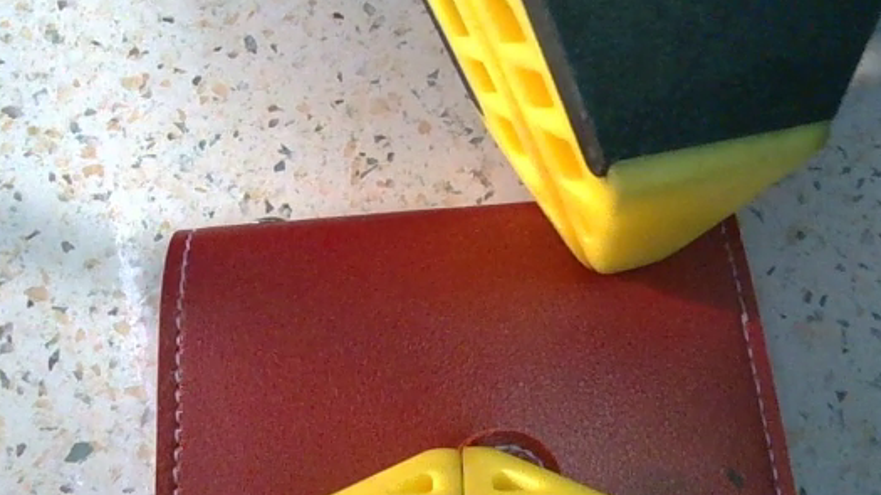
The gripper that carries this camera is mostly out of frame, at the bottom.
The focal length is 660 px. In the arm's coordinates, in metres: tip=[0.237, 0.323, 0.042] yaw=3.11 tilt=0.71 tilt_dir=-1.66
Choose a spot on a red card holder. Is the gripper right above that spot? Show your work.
Red card holder: pixel (452, 336)
Where the gripper would land: (455, 466)
Offset right in the picture ~ -0.001 m
Offset up in the picture ~ 0.024 m
Picture right, in the arm's axes = (cos(yaw), sin(yaw)) = (cos(3.11), sin(3.11)) = (-1.000, 0.032)
Picture up, in the arm's axes = (-sin(yaw), cos(yaw)) = (-0.032, -1.000)
Move = offset right * picture right + offset up * picture up = -0.001 * (-1.000, 0.032) + 0.024 * (-0.032, -1.000) = (0.000, -0.024) m
Goal = tip + move = (0.237, 0.323) + (0.000, -0.024) = (0.237, 0.299) m
Distance to move = sqrt(0.000**2 + (-0.024)**2) = 0.024 m
Lined up (within 0.02 m)? 0.024 >= 0.02, so no
